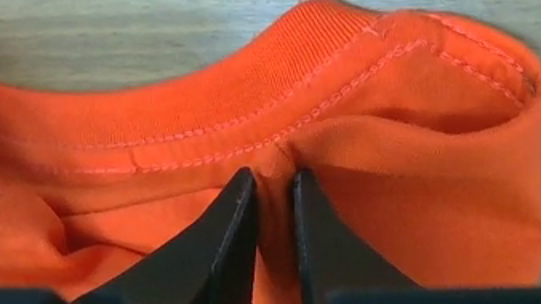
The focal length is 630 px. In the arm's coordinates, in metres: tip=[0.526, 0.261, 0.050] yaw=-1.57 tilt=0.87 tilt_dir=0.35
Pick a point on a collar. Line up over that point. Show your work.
Collar: at (309, 24)
Spot straight below the gripper: (280, 179)
Error right in the picture ≈ 0.001 m
Error up in the picture ≈ 0.038 m
Picture right, in the arm's axes = (cos(yaw), sin(yaw)) = (cos(-1.57), sin(-1.57)) = (0.001, -1.000)
Picture up, in the arm's axes = (-sin(yaw), cos(yaw)) = (1.000, 0.001)
Move = error right * picture right + error up * picture up = 0.001 * (0.001, -1.000) + 0.038 * (1.000, 0.001) = (0.038, -0.001) m
New position = tip + move = (0.526, 0.261) + (0.038, -0.001) = (0.564, 0.260) m
Distance to move = sqrt(0.038^2 + (-0.001)^2) = 0.038 m
Lined up before moving (within 0.02 m)? 0.038 >= 0.02, so no
